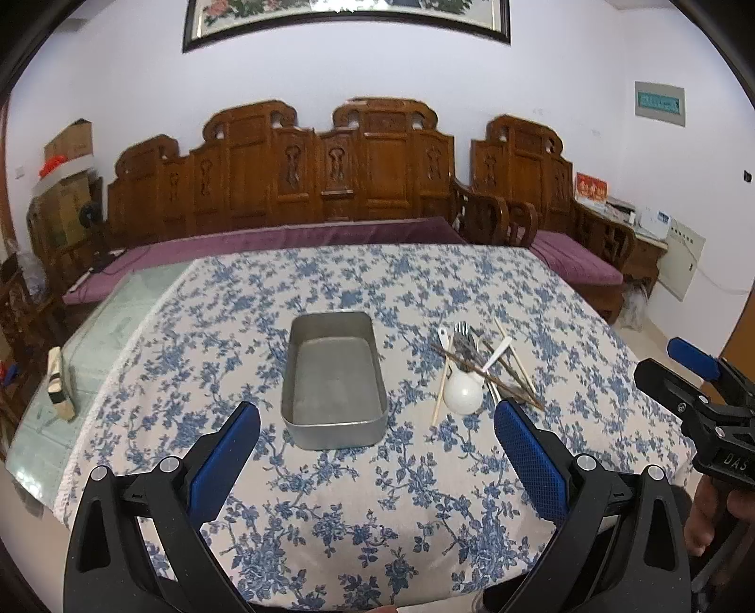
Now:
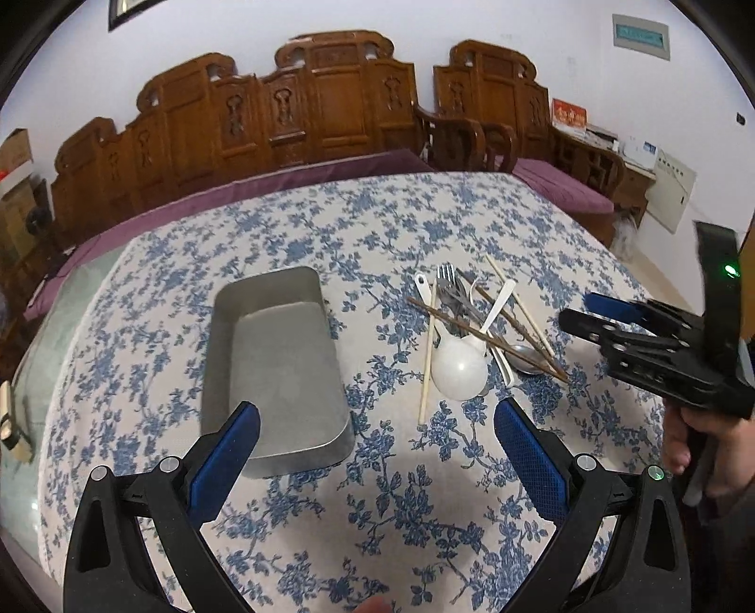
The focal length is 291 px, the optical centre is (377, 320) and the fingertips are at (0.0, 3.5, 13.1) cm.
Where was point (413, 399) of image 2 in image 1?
[428, 410]
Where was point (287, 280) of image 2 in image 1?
[346, 320]
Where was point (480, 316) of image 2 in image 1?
[482, 360]
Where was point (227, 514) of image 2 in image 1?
[281, 474]
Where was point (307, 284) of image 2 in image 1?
[361, 325]
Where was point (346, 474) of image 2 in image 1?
[377, 452]
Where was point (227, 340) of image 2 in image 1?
[295, 357]
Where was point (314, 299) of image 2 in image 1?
[364, 336]
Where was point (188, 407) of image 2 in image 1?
[257, 398]
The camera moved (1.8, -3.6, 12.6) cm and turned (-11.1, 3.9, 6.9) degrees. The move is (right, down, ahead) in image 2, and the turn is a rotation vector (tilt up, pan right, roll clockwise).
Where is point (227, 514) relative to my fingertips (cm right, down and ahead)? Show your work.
Match in image 1: (281, 474)
Lens distortion: too large to triangulate
Depth ≈ 18.6 cm
Right of the camera ≈ -13.1 cm
Down from the camera ≈ 16.9 cm
Offset = (right, down, depth) - fingertips = (-13.1, 16.9, 18.6) - (0.0, 3.5, 13.1) = (-13.1, 13.4, 5.5) cm
Would closing now pinch that exact spot? no
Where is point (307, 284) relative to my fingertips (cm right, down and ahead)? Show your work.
Match in image 1: (361, 325)
Lens distortion: small
Corrected for the turn = (361, 325) rotated by (11.1, -3.9, -6.9) degrees = (338, 271)
Parallax in x = 338 - 307 = 31 px
Pixels from centre = 338 - 377 = -39 px
Depth = (focal length · move right - pixels from centre · move ahead) / parallax = (291 · 1.8 - (-39) · 12.6) / 31 = (523.8 - (-491.4)) / 31 = 1015.2 / 31 = 32.7 cm
Right of the camera ≈ -8.0 cm
Down from the camera ≈ -4.2 cm
Offset = (right, down, depth) - fingertips = (-8.0, -4.2, 32.7) - (0.0, 3.5, 13.1) = (-8.0, -7.7, 19.6) cm
Would closing now pinch that exact spot? no
